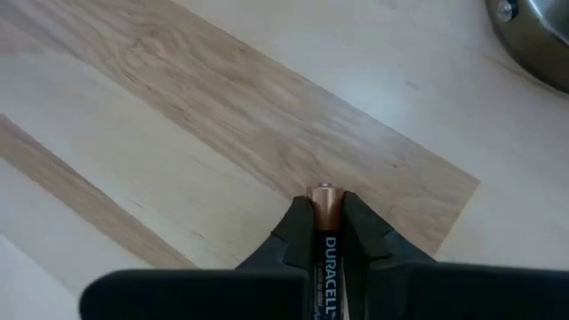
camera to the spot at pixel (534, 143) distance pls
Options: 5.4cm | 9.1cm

9.1cm

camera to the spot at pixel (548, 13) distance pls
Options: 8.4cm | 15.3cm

8.4cm

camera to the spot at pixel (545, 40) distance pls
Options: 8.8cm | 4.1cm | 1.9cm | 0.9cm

8.8cm

